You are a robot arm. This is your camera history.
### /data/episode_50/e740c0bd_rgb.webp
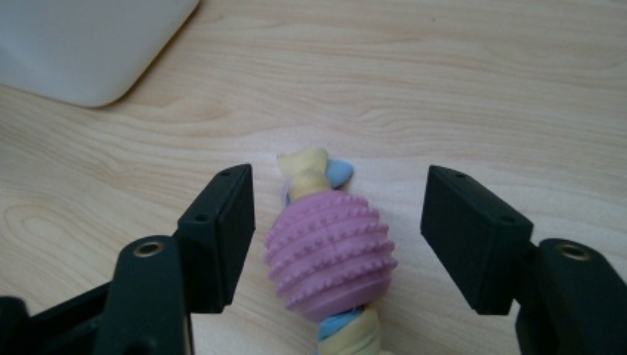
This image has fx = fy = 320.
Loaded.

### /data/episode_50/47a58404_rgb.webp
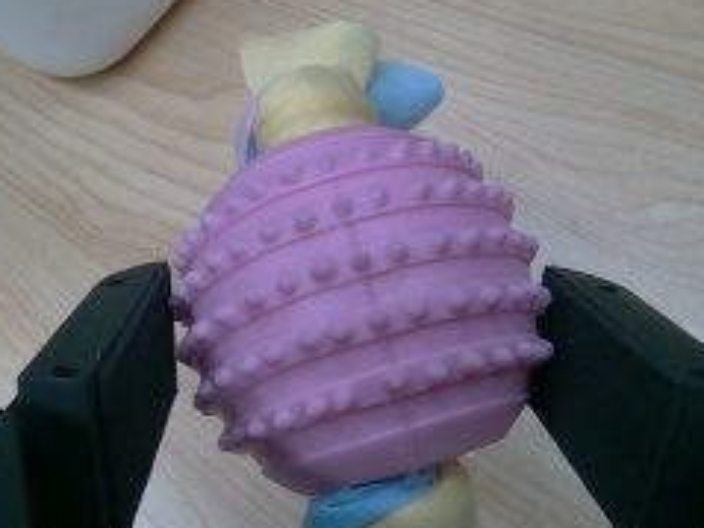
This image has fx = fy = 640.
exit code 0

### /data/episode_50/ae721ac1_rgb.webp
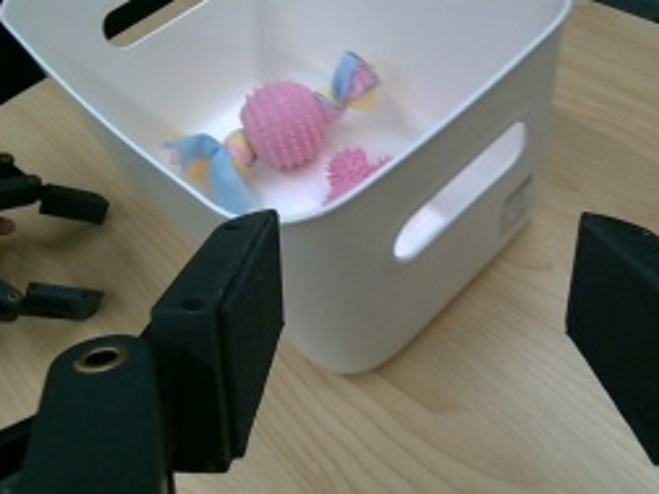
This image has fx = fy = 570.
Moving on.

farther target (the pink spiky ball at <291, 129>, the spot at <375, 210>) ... pink spiky ball at <291, 129>
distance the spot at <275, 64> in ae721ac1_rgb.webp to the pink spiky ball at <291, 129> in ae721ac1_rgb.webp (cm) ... 10.1
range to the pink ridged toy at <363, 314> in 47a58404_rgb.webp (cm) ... 7.7
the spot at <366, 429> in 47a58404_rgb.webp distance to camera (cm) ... 7.8
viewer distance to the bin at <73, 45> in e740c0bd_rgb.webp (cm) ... 21.3
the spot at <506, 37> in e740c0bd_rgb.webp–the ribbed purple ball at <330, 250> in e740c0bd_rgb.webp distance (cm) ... 20.7
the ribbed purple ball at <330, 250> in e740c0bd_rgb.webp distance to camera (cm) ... 12.4
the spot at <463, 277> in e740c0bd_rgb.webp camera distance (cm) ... 8.3
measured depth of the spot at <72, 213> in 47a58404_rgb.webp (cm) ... 23.0
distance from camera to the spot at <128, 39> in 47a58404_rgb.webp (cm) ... 24.3
